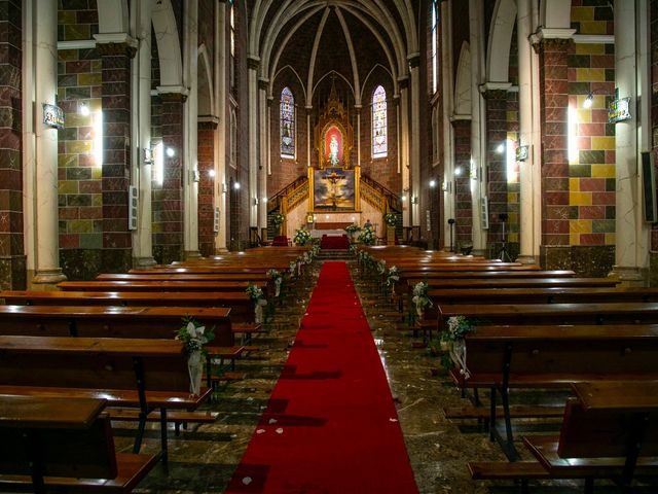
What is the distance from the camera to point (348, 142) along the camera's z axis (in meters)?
41.0

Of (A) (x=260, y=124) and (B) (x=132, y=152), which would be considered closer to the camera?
(B) (x=132, y=152)

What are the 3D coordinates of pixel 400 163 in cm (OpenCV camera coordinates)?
(513, -602, 3731)

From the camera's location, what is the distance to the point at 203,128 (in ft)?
67.6

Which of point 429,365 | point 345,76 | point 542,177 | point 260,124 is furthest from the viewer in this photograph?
point 345,76

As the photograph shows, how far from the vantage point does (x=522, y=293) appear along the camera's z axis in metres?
6.07

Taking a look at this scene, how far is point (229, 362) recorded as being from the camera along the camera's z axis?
256 inches

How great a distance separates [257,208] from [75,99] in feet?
68.2

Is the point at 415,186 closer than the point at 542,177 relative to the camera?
No

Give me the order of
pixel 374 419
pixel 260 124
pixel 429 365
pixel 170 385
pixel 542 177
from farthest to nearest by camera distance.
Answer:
pixel 260 124, pixel 542 177, pixel 429 365, pixel 374 419, pixel 170 385

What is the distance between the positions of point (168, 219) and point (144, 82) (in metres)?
4.91

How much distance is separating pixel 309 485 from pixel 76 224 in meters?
10.9

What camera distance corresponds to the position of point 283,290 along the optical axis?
1138 cm

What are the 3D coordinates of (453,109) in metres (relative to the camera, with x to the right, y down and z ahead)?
(4.86, -5.35, 20.23)

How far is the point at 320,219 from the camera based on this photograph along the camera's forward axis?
35.2 metres

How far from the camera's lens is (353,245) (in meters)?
28.8

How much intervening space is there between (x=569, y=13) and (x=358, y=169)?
25816mm

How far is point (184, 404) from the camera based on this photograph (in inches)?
137

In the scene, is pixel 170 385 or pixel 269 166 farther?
pixel 269 166

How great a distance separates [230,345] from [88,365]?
5.08ft

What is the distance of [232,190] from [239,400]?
69.7 feet

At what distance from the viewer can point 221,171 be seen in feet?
68.9

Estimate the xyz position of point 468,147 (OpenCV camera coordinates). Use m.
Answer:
(5.35, -3.81, 19.97)
